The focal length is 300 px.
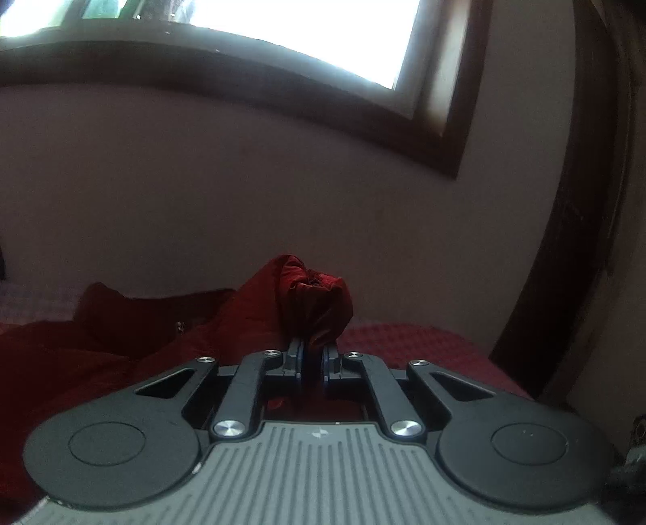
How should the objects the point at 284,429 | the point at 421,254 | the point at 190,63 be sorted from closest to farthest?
the point at 284,429, the point at 190,63, the point at 421,254

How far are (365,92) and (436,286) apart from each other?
38.7cm

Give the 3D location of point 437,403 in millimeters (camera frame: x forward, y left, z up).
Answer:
(70, -31, -34)

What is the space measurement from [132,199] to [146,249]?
73mm

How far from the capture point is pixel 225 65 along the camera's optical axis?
31.8cm

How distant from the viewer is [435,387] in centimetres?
7.6

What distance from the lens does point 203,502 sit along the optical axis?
0.126 feet

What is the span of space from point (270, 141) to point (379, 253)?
25.5 centimetres

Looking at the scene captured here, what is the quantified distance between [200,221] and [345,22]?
410mm

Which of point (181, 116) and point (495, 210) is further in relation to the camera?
point (495, 210)

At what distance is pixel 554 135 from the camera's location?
0.53 m

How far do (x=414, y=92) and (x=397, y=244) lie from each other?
0.28 meters

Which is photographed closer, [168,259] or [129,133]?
[129,133]

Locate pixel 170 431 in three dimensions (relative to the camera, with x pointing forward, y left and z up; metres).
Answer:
(0.055, 0.033, -0.036)

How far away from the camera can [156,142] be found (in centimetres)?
32.7

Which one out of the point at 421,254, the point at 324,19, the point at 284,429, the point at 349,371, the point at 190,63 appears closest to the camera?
the point at 284,429

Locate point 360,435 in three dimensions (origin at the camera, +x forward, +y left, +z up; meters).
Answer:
(0.059, -0.009, -0.036)

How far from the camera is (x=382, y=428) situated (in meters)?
0.06

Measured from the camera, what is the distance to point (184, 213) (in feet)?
1.23

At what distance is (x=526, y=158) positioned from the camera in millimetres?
529

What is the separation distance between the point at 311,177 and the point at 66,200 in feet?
1.18

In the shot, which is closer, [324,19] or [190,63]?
[190,63]

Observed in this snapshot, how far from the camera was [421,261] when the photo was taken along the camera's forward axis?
54.4cm
